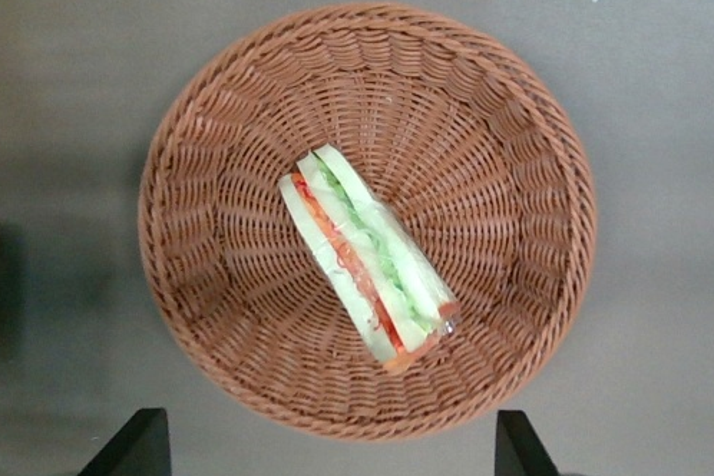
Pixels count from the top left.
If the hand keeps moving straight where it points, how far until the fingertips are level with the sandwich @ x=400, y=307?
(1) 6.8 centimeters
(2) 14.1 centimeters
2
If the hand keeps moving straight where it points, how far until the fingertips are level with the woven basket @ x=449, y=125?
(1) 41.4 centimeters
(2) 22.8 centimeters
2
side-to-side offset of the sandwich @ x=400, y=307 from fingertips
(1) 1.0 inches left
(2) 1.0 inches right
2
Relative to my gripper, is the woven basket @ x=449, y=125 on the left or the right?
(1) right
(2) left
1
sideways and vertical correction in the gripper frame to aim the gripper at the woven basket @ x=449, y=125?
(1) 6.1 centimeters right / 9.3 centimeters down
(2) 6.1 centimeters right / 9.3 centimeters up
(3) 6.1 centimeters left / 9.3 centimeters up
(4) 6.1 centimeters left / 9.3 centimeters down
2
